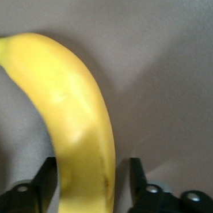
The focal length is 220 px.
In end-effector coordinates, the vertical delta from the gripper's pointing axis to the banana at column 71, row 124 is 48 mm up.
